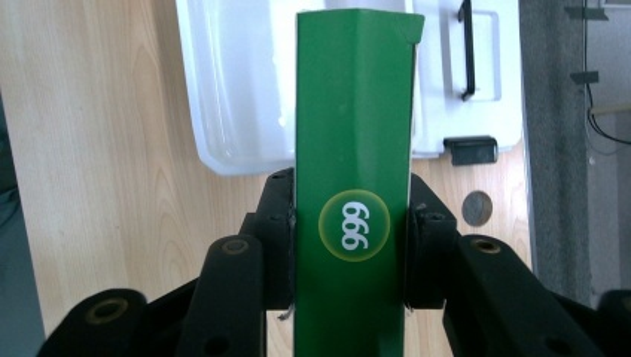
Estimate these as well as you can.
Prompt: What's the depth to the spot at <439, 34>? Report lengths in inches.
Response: Roughly 14.9 in

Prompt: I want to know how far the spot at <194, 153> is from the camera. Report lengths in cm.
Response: Roughly 34.5 cm

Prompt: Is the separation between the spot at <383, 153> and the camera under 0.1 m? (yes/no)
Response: Yes

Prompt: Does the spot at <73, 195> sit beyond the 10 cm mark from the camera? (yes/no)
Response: Yes

